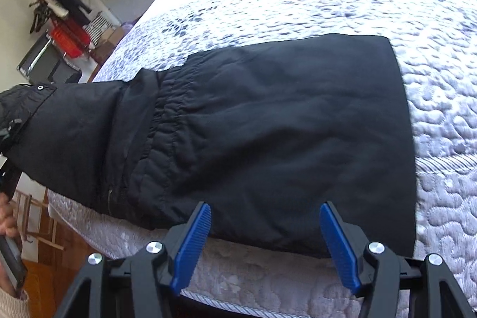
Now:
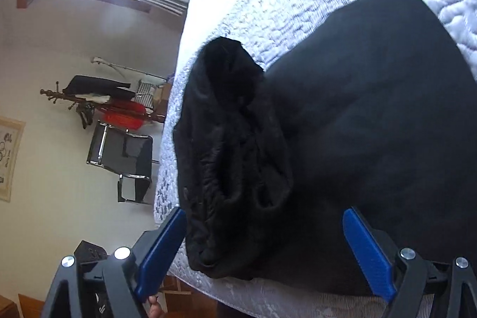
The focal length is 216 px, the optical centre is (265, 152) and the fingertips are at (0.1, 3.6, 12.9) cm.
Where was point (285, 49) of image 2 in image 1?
[265, 42]
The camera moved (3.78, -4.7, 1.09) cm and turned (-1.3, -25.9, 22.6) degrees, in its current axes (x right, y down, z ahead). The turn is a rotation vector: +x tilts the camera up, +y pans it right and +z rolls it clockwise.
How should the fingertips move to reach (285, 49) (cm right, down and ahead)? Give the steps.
In image 1: (265, 42)
Lens distortion: too large to triangulate
Estimated depth ~ 28.4 cm
Right of the camera ~ 2.9 cm
Down from the camera ~ -14.9 cm
From the fingertips = (right, down, depth) - fingertips = (2.9, -14.9, 28.4) - (0.1, 3.6, 12.9) = (2.8, -18.5, 15.5) cm
Would closing now pinch that exact spot? no
